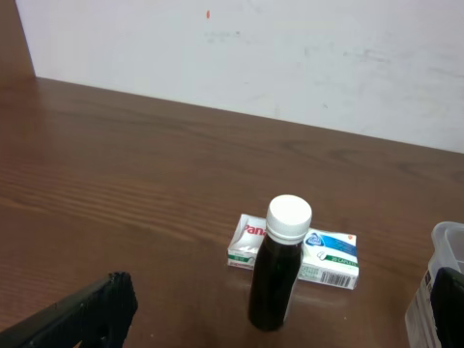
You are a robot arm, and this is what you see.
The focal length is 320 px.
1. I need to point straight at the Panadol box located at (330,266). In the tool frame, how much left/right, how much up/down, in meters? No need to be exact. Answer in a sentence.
You'd move 0.05 m right and 0.12 m down.
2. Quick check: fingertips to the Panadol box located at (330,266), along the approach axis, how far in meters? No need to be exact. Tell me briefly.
Roughly 0.15 m.
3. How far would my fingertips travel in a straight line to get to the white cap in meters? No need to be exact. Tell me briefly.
Approximately 0.11 m.
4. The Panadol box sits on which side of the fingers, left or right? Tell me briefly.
Should be right.
